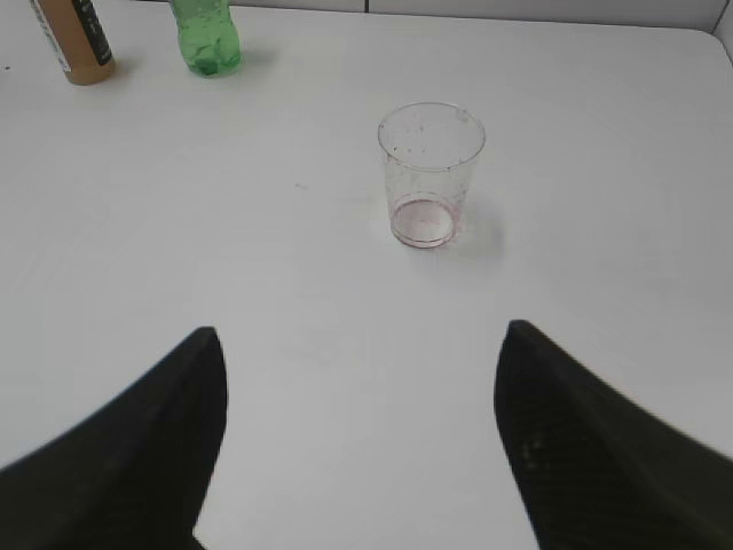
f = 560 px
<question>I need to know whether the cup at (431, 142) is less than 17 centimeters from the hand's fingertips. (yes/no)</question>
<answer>no</answer>
